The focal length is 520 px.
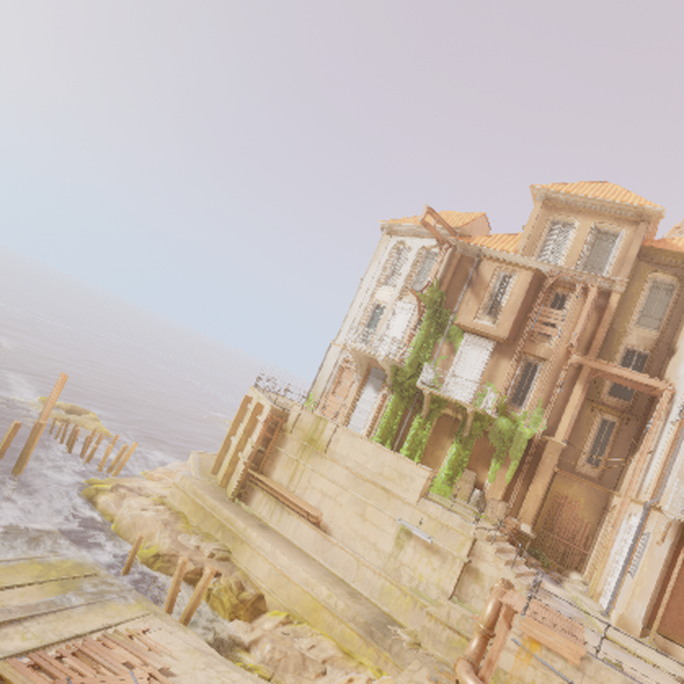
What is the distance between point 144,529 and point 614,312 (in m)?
25.2

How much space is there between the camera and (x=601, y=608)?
69.3ft

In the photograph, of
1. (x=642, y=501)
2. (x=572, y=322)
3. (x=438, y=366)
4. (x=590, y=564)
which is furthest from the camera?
(x=438, y=366)

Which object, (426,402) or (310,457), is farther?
(426,402)

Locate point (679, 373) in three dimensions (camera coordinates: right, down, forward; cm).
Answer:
(1497, 140, 2356)

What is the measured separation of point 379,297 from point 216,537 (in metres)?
16.6

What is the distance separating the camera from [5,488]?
24.7 meters

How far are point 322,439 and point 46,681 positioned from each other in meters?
14.1

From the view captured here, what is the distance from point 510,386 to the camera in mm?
26750

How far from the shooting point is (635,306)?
1061 inches

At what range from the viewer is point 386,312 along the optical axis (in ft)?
103

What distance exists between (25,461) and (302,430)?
13.5 metres

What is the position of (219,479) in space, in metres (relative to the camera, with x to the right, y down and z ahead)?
(-7.11, 7.96, 30.04)

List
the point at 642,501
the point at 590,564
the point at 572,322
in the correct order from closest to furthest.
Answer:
the point at 642,501, the point at 590,564, the point at 572,322

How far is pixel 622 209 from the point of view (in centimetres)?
2646

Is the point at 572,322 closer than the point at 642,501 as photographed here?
No

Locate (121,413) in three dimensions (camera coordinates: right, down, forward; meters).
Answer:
(-22.14, 7.26, 51.82)

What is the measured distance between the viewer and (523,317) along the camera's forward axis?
27.2m

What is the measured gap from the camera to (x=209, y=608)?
20.7m

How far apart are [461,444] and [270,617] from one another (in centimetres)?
1205

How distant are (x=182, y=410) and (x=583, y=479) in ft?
180

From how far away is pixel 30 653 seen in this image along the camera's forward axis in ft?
44.9

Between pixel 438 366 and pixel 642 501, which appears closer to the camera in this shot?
pixel 642 501
